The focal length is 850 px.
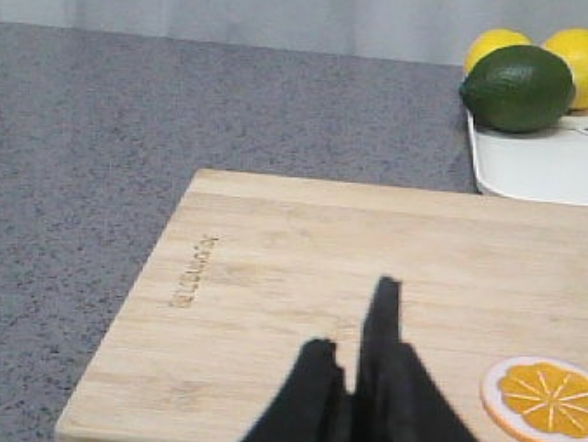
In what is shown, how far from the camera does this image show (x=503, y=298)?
16.88 inches

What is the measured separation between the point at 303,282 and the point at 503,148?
0.277m

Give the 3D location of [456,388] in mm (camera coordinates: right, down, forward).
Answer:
(70, 72, 364)

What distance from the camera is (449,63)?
836 millimetres

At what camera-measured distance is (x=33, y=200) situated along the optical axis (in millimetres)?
539

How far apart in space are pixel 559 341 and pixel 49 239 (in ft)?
0.938

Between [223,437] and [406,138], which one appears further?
[406,138]

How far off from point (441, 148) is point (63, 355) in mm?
344

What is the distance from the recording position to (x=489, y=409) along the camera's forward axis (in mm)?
348

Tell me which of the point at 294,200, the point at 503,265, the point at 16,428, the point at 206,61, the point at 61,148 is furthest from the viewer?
the point at 206,61

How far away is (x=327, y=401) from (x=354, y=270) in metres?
0.343

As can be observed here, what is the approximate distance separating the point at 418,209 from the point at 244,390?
0.197 metres

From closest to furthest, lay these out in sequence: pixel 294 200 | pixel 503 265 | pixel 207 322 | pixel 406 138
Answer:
pixel 207 322
pixel 503 265
pixel 294 200
pixel 406 138

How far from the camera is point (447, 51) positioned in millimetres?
833

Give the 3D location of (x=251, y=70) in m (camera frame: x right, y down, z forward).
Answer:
(-0.039, -0.137, 0.782)

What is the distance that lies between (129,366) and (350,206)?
189 millimetres

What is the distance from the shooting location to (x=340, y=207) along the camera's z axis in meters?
0.511

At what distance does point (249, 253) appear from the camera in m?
0.459

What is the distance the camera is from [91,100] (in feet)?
2.282

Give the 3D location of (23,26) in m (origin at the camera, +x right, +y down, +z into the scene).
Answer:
(-0.263, -0.190, 0.863)

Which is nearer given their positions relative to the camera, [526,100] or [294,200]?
[294,200]

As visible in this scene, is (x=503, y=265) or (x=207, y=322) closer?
(x=207, y=322)

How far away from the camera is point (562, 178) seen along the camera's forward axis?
60.3cm
